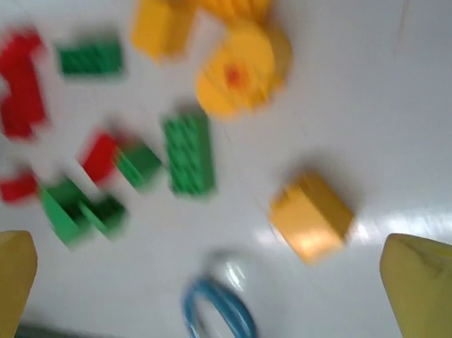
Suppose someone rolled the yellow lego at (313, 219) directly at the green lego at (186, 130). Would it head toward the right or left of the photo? left
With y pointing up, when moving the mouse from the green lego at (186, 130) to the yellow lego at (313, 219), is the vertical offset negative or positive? negative
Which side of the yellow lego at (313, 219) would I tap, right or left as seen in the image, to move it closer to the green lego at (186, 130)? right
